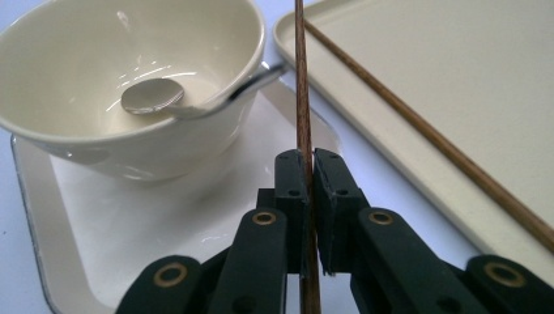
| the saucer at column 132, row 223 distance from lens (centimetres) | 15 |
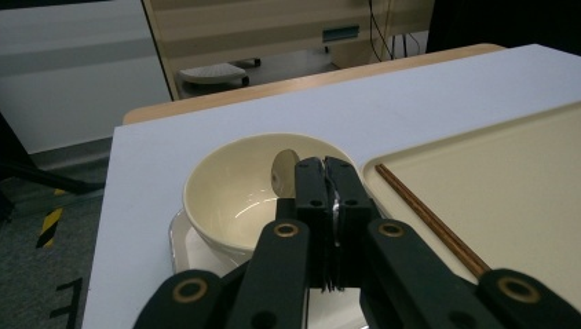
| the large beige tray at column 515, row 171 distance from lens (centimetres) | 30 |
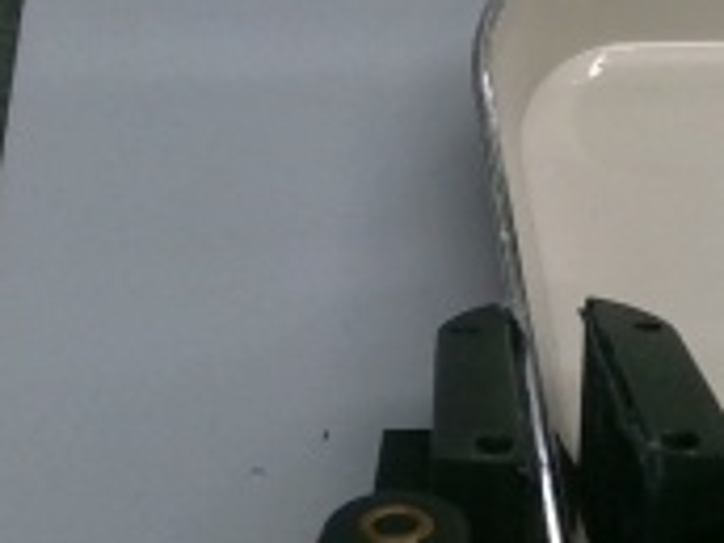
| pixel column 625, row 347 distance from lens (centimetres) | 8 |
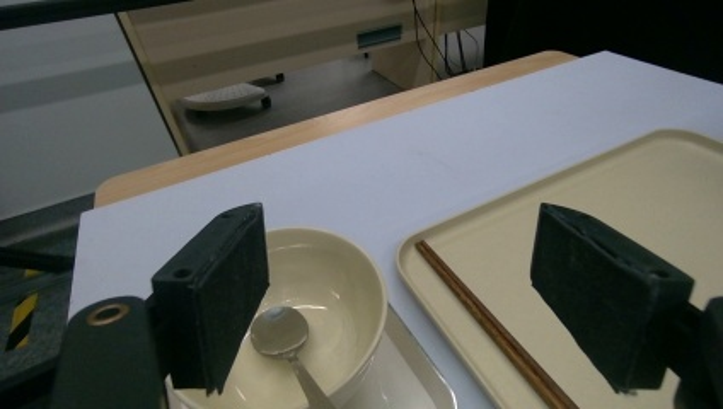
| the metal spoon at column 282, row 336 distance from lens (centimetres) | 23 |
